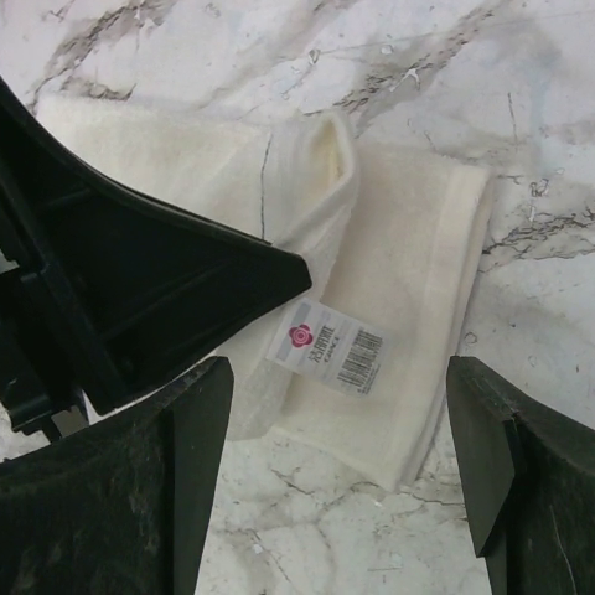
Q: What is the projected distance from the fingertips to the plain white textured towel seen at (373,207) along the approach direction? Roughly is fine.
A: Close to 12 centimeters.
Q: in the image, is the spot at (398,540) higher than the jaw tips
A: No.
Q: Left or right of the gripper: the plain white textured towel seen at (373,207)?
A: It's right for the plain white textured towel seen at (373,207).
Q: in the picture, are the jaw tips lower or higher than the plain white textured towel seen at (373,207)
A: The jaw tips are lower in the picture.
